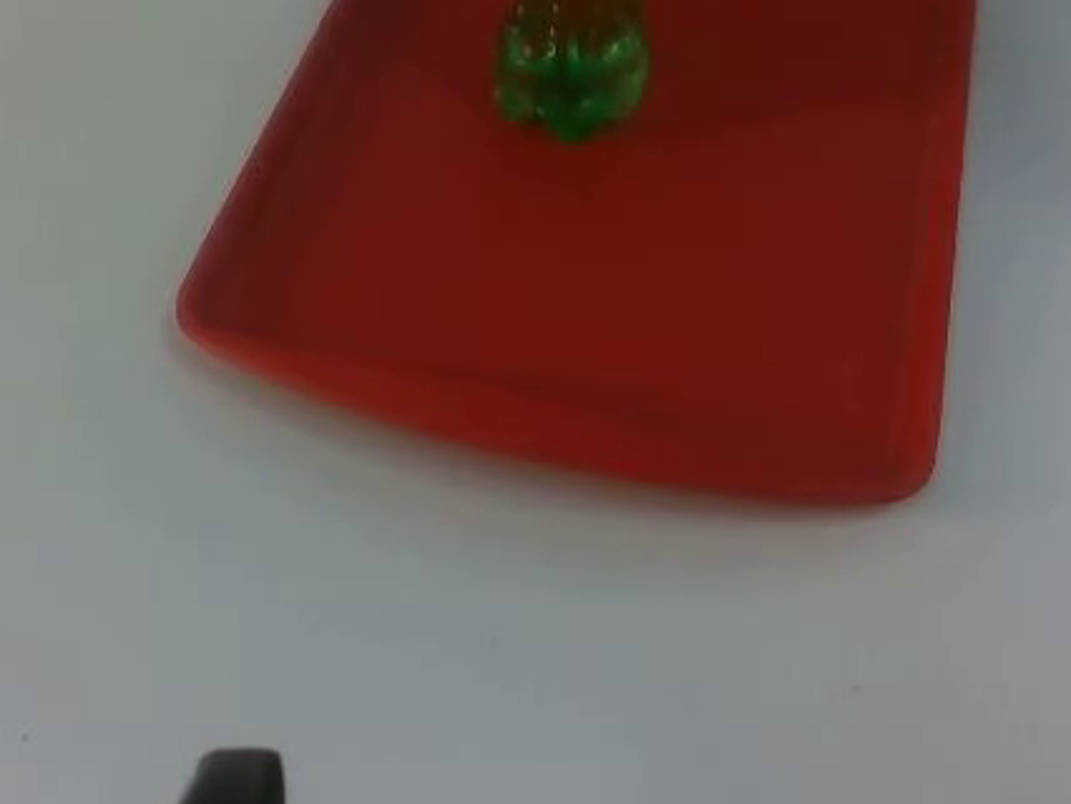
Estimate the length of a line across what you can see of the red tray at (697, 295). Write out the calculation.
True span ≈ 25.7 cm
Edge pixels: (282, 102), (955, 192)
Span in pixels = sqrt((955 - 282)^2 + (192 - 102)^2) = 679 px
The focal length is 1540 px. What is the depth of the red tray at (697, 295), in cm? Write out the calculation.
Distance = focal length * true span / span in pixels = 1540 * 25.7 / 679 = 58.3 cm
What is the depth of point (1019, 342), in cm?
54.4
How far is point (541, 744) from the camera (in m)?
0.442
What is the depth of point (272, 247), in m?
0.562
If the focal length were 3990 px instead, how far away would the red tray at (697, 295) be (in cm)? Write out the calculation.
Distance = focal length * true span / span in pixels = 3990 * 25.7 / 679 = 151.0 cm
